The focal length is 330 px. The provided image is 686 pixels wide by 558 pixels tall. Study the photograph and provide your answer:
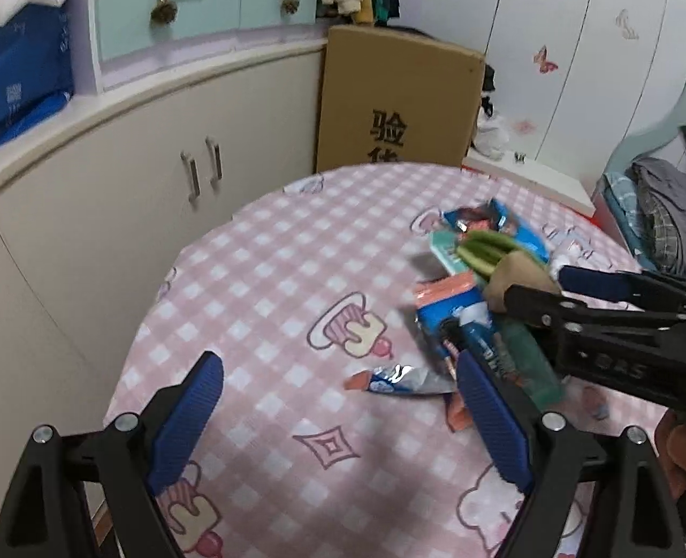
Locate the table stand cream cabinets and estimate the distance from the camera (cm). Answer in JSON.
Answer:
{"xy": [121, 175], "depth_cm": 39.6}

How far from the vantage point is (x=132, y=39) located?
1.193ft

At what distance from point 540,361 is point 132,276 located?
59.0 centimetres

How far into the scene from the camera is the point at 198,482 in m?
0.132

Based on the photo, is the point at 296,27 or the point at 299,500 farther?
the point at 296,27

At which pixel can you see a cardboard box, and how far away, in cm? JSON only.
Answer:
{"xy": [399, 94], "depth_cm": 79.0}

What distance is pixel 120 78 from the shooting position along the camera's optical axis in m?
0.396

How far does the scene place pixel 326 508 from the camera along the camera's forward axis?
133 mm

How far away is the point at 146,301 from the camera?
548 millimetres

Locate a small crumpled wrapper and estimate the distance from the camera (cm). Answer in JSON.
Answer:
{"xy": [399, 382], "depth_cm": 18.3}

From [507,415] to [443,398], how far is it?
115mm

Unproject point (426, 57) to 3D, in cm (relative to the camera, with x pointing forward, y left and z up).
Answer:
(68.5, -21.8, 56.5)

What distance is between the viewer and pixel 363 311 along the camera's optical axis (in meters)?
0.222

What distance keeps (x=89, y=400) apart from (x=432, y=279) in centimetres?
61.9

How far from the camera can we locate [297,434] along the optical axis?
0.525 ft

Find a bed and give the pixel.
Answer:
[668,208]

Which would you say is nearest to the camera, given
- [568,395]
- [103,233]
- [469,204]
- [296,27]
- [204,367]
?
[204,367]

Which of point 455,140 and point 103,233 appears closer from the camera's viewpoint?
point 103,233

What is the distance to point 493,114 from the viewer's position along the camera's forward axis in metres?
1.182

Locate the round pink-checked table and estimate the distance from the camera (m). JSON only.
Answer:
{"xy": [282, 283], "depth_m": 0.232}

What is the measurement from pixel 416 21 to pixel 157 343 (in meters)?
1.564

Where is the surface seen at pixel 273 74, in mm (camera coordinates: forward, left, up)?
(645, 160, 473)
